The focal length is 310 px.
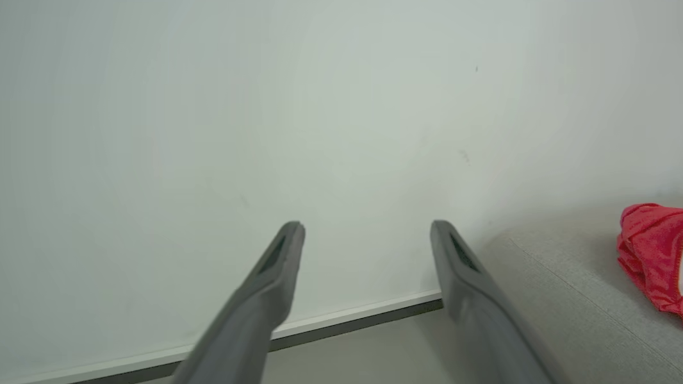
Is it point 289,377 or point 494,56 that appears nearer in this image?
point 494,56

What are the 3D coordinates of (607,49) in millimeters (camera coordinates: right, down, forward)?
(566, -306, 623)

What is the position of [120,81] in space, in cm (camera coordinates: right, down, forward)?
(-27.8, -13.9, 40.3)

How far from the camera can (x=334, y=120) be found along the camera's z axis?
1.689ft

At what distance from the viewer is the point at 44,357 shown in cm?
51.9

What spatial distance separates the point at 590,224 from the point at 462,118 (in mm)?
314

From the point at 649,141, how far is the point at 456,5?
764 millimetres

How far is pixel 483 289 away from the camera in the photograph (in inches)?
2.87

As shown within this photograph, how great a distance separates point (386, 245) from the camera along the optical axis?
66.9cm

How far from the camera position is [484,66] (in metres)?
0.558

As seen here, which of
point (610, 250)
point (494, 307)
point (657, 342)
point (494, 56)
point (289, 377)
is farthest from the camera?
point (289, 377)

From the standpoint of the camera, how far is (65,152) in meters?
0.414

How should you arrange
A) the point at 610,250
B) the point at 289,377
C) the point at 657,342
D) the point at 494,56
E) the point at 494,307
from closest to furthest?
1. the point at 494,307
2. the point at 657,342
3. the point at 610,250
4. the point at 494,56
5. the point at 289,377

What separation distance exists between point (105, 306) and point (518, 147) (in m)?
0.849

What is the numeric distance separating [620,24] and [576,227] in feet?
1.461

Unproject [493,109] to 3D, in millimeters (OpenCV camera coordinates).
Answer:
(301, -163, 606)

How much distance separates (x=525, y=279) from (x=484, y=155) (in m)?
0.270

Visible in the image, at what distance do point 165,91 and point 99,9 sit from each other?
10.8 cm

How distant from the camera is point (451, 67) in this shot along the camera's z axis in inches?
21.29

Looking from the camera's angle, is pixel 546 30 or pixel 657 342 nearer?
pixel 657 342

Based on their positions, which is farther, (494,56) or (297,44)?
(494,56)

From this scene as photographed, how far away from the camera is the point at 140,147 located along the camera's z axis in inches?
17.37

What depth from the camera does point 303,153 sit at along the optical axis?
0.521 meters
